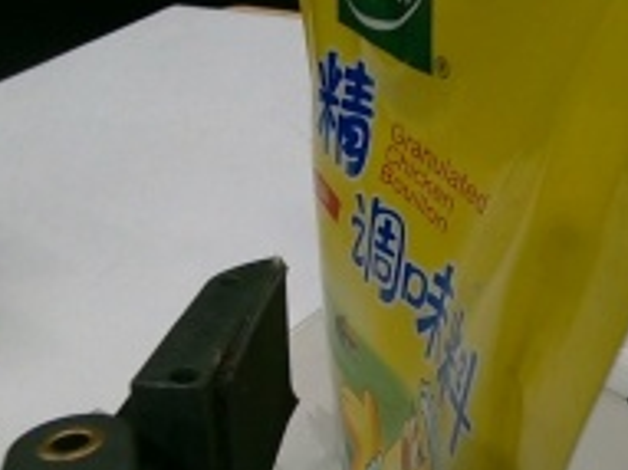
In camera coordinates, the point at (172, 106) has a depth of 21.5 inches.
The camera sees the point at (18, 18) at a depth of 46.7 inches.
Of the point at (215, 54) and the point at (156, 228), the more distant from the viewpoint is the point at (215, 54).
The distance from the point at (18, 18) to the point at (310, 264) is 39.7 inches.
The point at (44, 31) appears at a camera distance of 47.8 inches.
